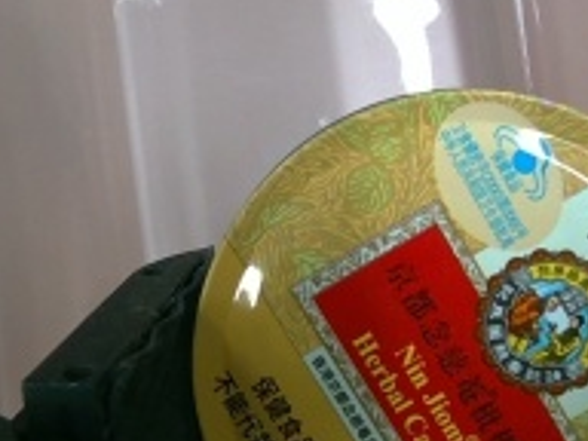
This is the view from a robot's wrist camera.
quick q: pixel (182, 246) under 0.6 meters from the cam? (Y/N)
Y.
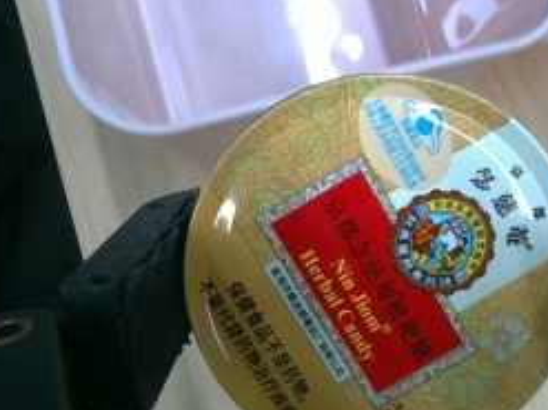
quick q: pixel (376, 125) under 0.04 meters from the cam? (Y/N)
N.
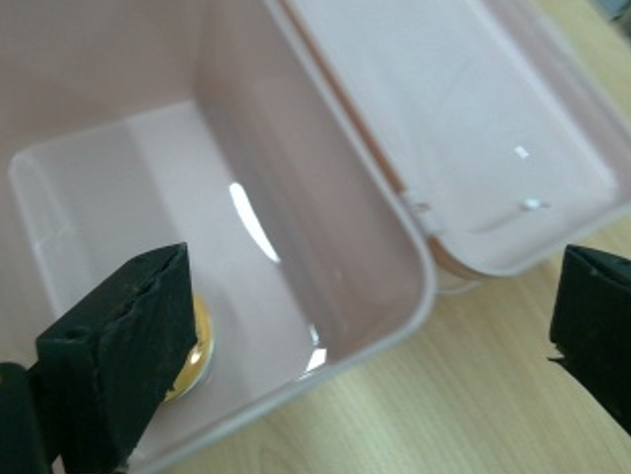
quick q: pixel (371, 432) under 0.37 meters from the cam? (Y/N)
Y.
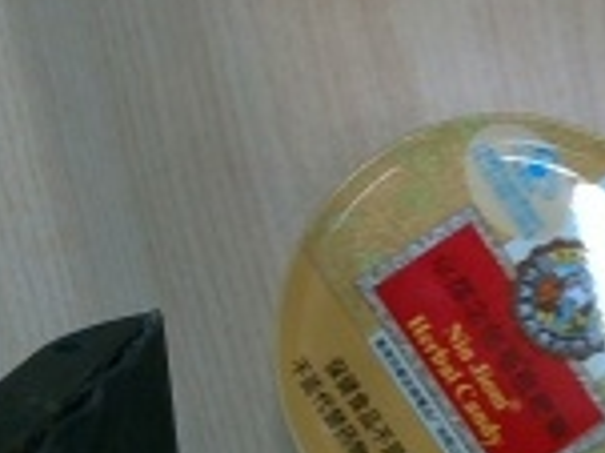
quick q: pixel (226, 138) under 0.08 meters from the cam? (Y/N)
N.
